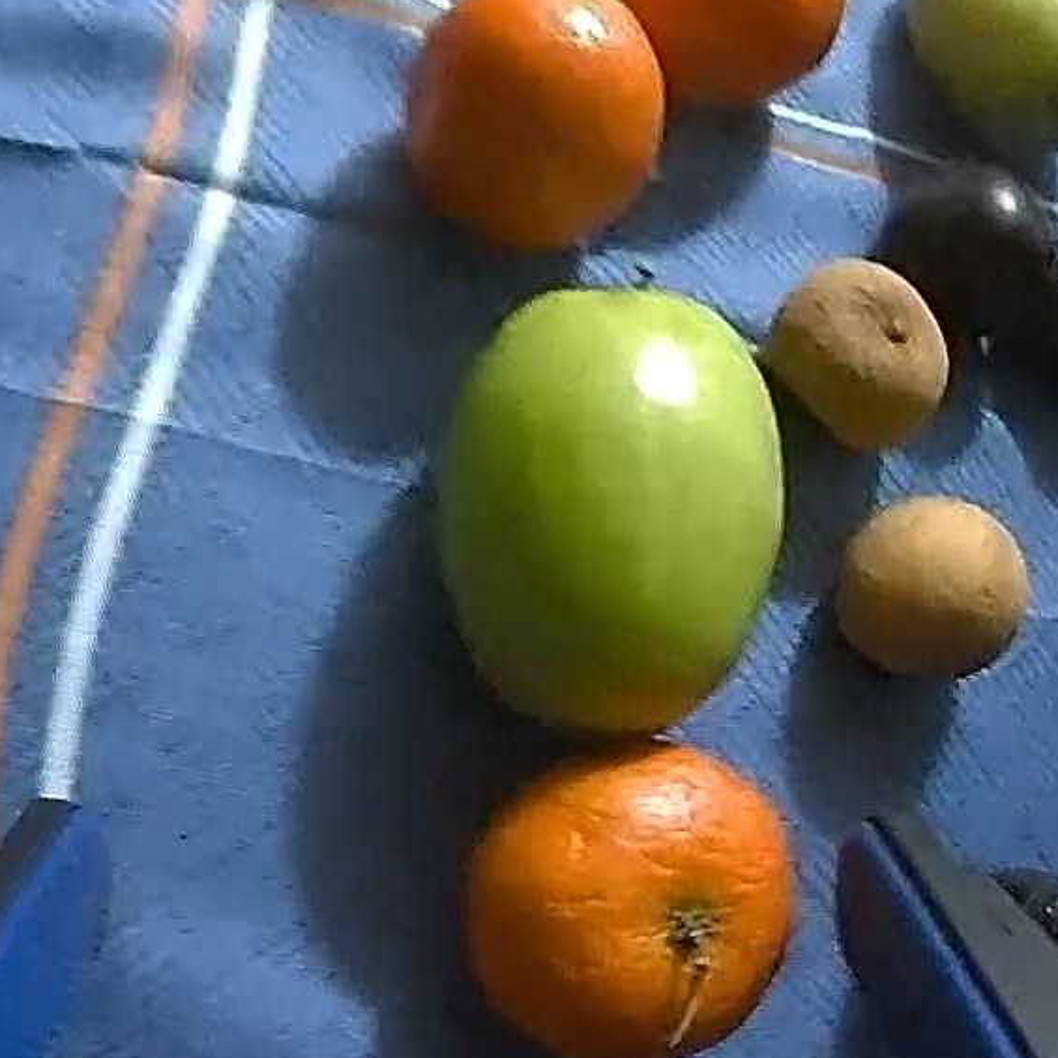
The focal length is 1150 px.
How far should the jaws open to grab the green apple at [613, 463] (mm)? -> It measures about 37 mm.
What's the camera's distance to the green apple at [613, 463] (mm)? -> I'd estimate 114 mm.
